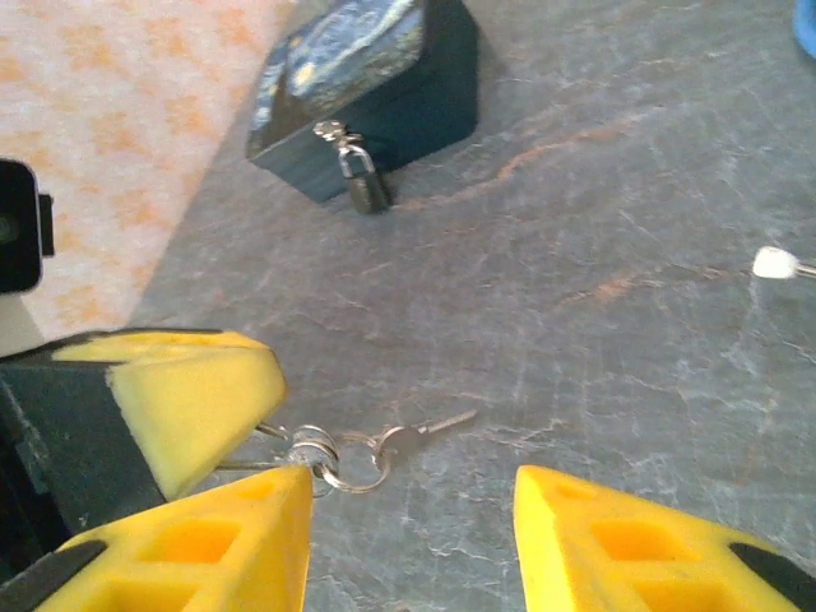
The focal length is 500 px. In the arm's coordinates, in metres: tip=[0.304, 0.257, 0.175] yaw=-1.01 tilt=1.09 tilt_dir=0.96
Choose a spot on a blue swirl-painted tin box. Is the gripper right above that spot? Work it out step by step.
Blue swirl-painted tin box: at (364, 58)
Going straight down, the gripper lands at: (642, 534)
Offset right in the image ≈ -0.096 m
Offset up in the image ≈ 0.294 m
Image right, in the arm's axes = (cos(yaw), sin(yaw)) = (cos(-1.01), sin(-1.01)) = (0.532, -0.847)
Image up, in the arm's axes = (-sin(yaw), cos(yaw)) = (0.847, 0.532)
Move = offset right × image right + offset up × image up = -0.096 × (0.532, -0.847) + 0.294 × (0.847, 0.532) = (0.198, 0.238) m
Goal = tip + move = (0.304, 0.257) + (0.198, 0.238) = (0.502, 0.495) m
Distance to move = √(0.198² + 0.238²) = 0.310 m
Lined up (within 0.02 m)? 0.310 ≥ 0.02, so no
